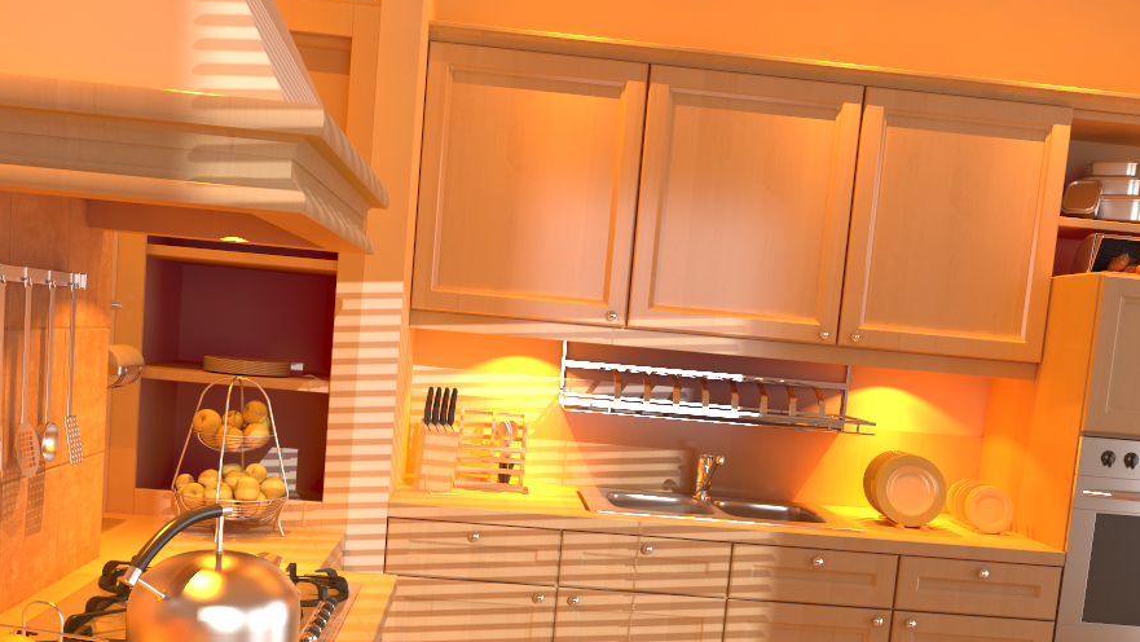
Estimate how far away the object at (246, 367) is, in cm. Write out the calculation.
Opposite edges: (203, 363), (301, 371)
Real size ≈ 26.1 cm
Size in pixels = √((301 − 203)² + (371 − 363)²) = 98 px
Focal length ≈ 1150 px
Depth = focal length × real size ÷ size in pixels = 1150 × 26.1 ÷ 98 = 306.3 cm
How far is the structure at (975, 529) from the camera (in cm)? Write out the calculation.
Opposite edges: (952, 525), (1009, 529)
Real size ≈ 16.9 cm
Size in pixels = √((1009 − 952)² + (529 − 525)²) = 57 px
Depth = focal length × real size ÷ size in pixels = 1150 × 16.9 ÷ 57 = 341.0 cm
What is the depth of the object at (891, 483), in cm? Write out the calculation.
Opposite edges: (899, 451), (899, 525)
Real size ≈ 21.4 cm
Size in pixels = 525 − 451 = 74 px
Depth = focal length × real size ÷ size in pixels = 1150 × 21.4 ÷ 74 = 332.6 cm
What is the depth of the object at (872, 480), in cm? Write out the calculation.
Opposite edges: (893, 450), (874, 509)
Real size ≈ 18.2 cm
Size in pixels = √((893 − 874)² + (509 − 450)²) = 62 px
Depth = focal length × real size ÷ size in pixels = 1150 × 18.2 ÷ 62 = 337.6 cm
